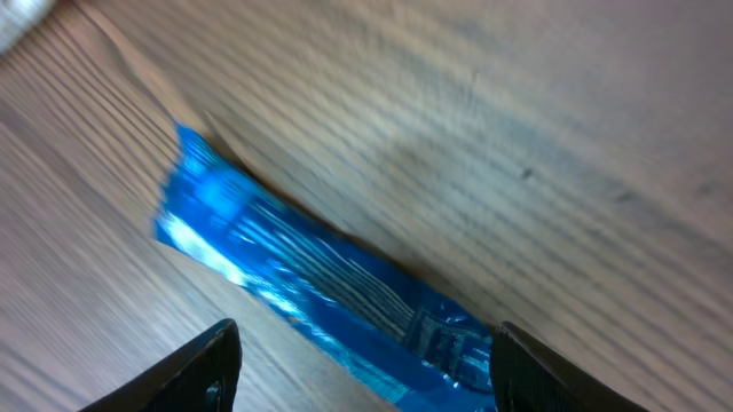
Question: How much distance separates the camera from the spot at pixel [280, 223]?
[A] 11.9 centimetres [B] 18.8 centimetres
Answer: [B]

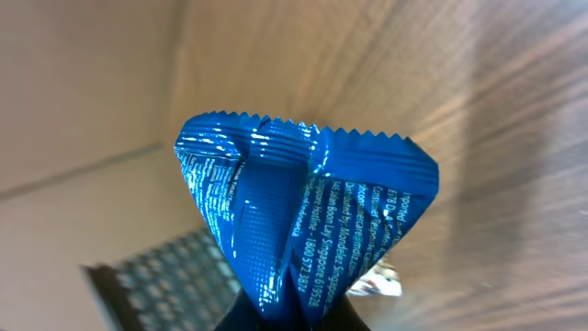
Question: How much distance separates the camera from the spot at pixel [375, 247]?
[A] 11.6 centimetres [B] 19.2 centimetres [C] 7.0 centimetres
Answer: [C]

